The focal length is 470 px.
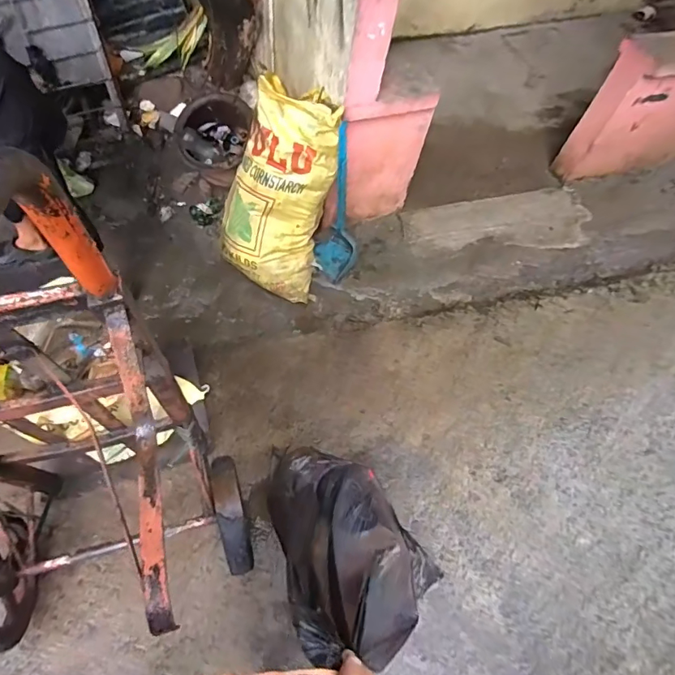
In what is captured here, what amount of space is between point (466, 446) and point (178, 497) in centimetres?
89.8

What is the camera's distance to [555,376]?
1.743 meters

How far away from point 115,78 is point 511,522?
2.359 m

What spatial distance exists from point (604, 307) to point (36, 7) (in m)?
2.623

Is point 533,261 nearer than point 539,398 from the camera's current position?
No

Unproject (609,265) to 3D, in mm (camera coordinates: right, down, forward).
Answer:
(1139, -323, 2137)

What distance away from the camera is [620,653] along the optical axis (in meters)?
1.323

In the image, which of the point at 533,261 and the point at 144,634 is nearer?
the point at 144,634

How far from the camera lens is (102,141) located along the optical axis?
210.2 cm

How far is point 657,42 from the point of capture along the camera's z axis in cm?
186.7

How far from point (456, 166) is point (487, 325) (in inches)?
33.31

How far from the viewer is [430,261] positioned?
2076 mm

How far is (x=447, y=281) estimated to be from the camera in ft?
6.669

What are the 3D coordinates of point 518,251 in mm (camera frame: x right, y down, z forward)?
(782, -398, 2164)

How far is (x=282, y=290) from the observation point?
5.999 feet

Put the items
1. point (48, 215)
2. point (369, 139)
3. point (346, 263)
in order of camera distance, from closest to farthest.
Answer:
point (48, 215) → point (369, 139) → point (346, 263)

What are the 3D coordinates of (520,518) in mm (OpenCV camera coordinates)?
(502, 502, 1454)

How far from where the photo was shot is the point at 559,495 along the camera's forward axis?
1.526 m

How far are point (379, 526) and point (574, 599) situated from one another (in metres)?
0.568

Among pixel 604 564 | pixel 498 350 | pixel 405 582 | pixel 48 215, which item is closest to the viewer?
pixel 48 215

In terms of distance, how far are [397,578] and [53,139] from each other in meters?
1.547

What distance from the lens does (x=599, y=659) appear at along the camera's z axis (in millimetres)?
1309

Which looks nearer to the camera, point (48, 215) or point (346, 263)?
point (48, 215)
